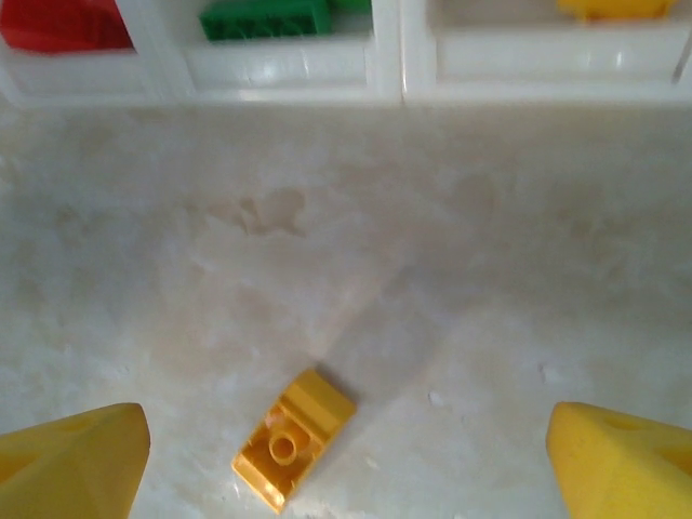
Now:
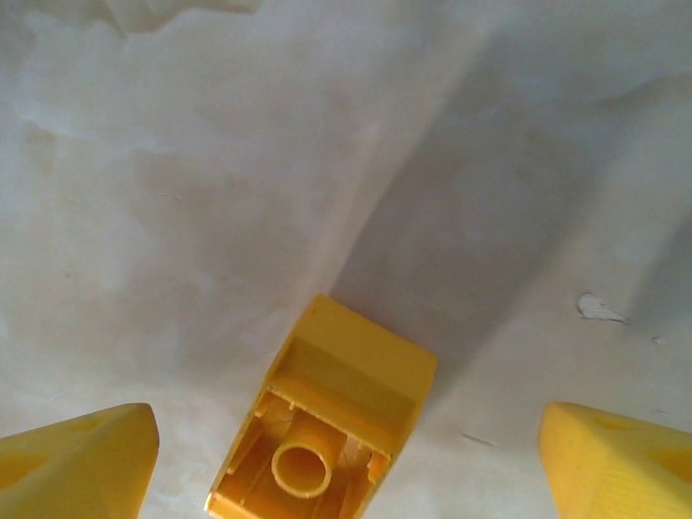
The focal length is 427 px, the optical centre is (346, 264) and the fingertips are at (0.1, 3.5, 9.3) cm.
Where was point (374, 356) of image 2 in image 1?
[326, 399]
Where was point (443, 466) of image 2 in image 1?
[356, 473]
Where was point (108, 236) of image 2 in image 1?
[215, 321]
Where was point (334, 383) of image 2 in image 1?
[306, 408]
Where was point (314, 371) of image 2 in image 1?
[298, 401]
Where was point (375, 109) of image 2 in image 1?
[349, 288]
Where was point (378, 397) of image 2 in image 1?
[324, 418]
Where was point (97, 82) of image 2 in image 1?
[230, 250]
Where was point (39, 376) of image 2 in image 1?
[158, 387]
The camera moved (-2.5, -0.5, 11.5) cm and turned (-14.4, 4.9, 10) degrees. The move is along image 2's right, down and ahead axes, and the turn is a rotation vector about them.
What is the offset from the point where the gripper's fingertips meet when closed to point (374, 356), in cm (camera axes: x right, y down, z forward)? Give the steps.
Match in image 1: (326, 399)
Lens distortion: small
Corrected for the turn = (326, 399) rotated by (14.4, -4.9, -10) degrees = (305, 293)
Shift in x = 305 - 374 = -69 px
Pixels from centre = 305 - 346 = -41 px
Depth = (focal length × move right - pixels from centre × move ahead) / shift = (427 × (-2.5) - (-41) × 11.5) / (-69) = (-1067.5 - (-471.5)) / (-69) = -596 / (-69) = 8.6 cm
Right of the camera = (x - centre x) × depth / focal length = (374 - 346) × 8.6 / 427 = 0.6 cm
Down from the camera = (y - centre y) × depth / focal length = (356 - 264) × 8.6 / 427 = 1.9 cm
Offset = (right, down, depth) - fingertips = (0.6, 1.9, 8.6) - (0.1, 3.5, 9.3) = (0.5, -1.6, -0.7) cm
Is that point where the fingertips would close? maybe
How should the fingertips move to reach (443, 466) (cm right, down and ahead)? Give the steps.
Match in image 1: (356, 473)
Lens distortion: small
Corrected for the turn = (356, 473) rotated by (14.4, -4.9, -10) degrees = (344, 351)
Shift in y = 351 - 466 = -115 px
Pixels from centre = 351 - 264 = 87 px
Depth = (focal length × move down - pixels from centre × move ahead) / shift = (427 × (-0.5) - 87 × 11.5) / (-115) = (-213.5 - 1000.5) / (-115) = -1214 / (-115) = 10.6 cm
Right of the camera = (x - centre x) × depth / focal length = (443 - 346) × 10.6 / 427 = 2.4 cm
Down from the camera = (y - centre y) × depth / focal length = (466 - 264) × 10.6 / 427 = 5.0 cm
Offset = (right, down, depth) - fingertips = (2.4, 5.0, 10.6) - (0.1, 3.5, 9.3) = (2.3, 1.5, 1.3) cm
Is that point where the fingertips would close? no
